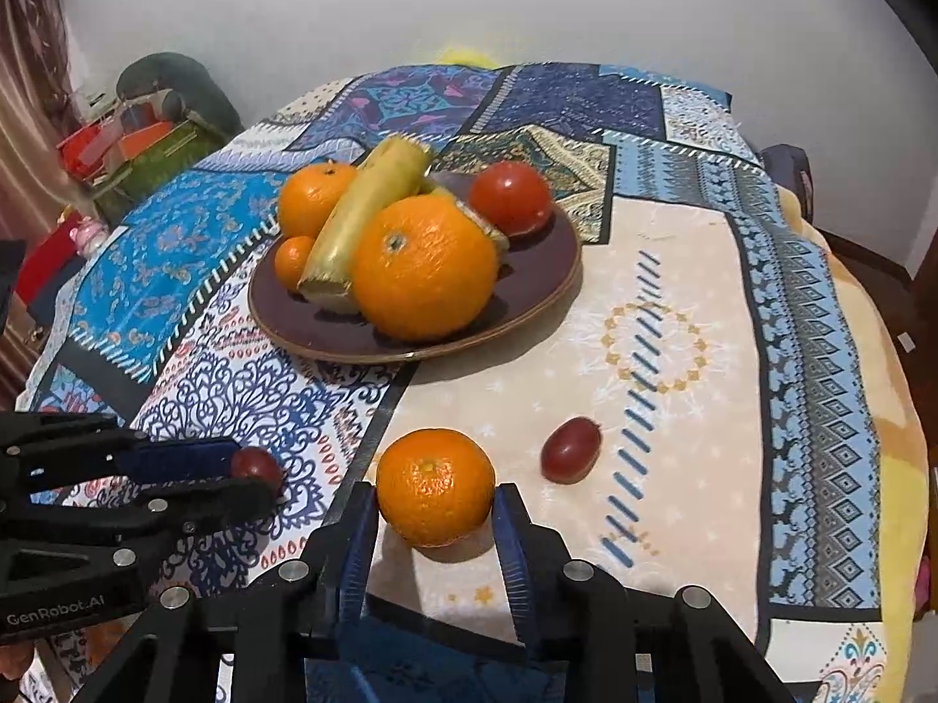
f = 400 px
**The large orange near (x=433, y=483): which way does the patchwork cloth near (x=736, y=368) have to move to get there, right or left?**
left

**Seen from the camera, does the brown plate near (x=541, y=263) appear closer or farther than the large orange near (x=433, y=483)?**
farther

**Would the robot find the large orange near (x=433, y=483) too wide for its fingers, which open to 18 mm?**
yes

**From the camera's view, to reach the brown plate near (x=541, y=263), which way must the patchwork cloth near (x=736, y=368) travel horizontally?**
left

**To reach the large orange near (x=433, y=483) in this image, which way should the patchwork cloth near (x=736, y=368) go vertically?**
down

